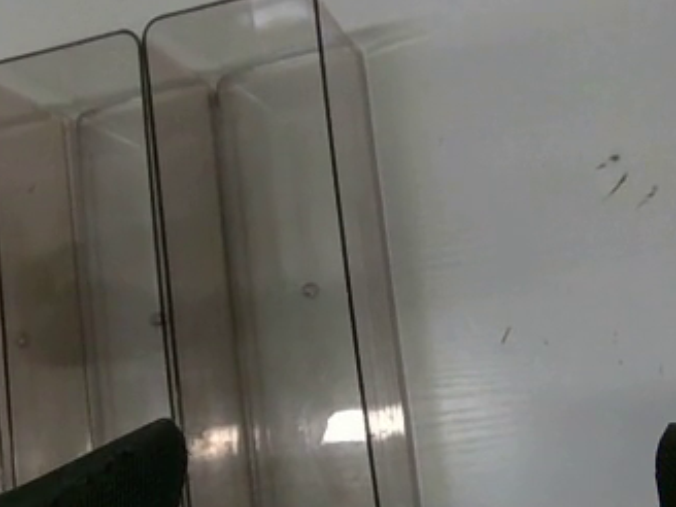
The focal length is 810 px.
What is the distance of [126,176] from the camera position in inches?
16.71

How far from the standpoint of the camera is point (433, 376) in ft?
1.165

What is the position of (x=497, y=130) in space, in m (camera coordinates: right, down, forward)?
(0.072, -0.055, 0.364)

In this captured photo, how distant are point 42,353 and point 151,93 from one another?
0.500 ft

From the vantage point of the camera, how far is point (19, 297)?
434mm

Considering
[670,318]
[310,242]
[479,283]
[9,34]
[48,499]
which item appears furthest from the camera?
[9,34]

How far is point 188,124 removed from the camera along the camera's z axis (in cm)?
41.4

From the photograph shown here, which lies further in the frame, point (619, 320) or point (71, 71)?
point (71, 71)

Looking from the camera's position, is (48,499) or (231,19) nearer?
(48,499)

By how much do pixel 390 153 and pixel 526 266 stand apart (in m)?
0.083

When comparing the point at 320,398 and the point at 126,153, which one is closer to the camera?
the point at 320,398

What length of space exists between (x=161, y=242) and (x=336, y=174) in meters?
0.087

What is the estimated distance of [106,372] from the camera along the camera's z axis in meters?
0.410

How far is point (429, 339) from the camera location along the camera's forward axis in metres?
0.358

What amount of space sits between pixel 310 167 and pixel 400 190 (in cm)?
4.6

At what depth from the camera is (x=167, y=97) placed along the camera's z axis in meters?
0.399

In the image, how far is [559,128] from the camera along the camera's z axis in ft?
1.163

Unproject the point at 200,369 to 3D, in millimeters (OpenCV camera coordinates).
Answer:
(-64, 56, 393)

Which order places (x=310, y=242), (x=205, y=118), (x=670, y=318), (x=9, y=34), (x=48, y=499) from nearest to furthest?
(x=48, y=499) < (x=670, y=318) < (x=310, y=242) < (x=205, y=118) < (x=9, y=34)

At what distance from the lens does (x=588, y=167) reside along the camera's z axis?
347 millimetres

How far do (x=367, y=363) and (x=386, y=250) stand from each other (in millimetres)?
52

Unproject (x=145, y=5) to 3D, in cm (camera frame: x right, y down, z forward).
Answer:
(-9.5, -12.4, 43.8)

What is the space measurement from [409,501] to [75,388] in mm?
178
